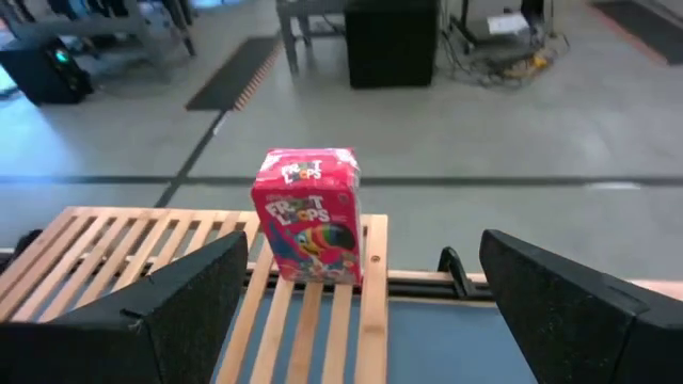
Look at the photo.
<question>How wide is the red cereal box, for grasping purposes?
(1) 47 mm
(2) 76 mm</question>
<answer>(2)</answer>
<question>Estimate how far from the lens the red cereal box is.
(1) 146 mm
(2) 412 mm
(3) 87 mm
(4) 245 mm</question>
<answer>(4)</answer>
